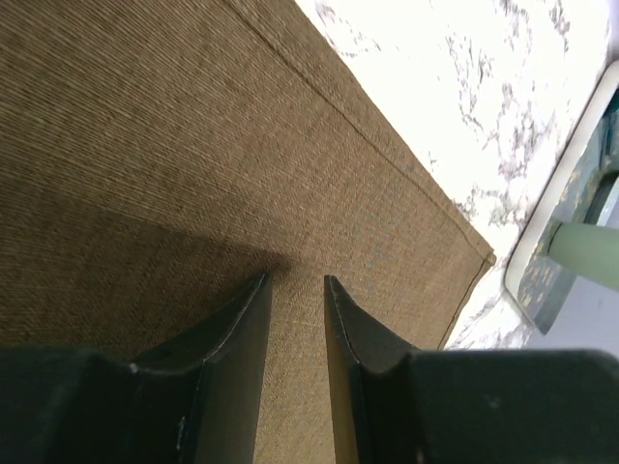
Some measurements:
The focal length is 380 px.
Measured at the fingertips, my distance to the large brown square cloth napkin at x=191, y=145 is 6.6 centimetres.
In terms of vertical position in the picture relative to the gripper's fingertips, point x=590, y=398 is further down.
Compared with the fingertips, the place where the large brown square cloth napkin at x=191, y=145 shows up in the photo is higher.
